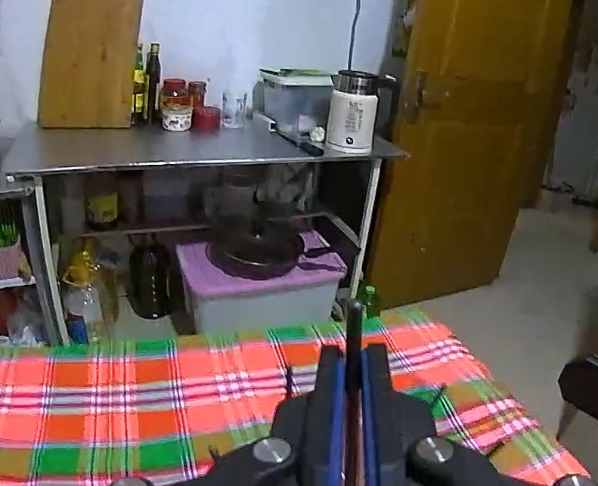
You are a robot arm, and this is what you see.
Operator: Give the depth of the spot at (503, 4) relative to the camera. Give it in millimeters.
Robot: It's 1438 mm away.
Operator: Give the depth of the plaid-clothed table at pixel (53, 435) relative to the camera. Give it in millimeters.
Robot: It's 424 mm away.
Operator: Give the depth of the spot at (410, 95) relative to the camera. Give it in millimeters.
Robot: It's 1467 mm away.
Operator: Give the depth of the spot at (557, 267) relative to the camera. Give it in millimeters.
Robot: It's 2430 mm away.
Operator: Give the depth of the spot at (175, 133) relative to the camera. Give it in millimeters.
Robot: It's 1399 mm away.
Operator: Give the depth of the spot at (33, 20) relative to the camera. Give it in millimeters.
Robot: It's 1193 mm away.
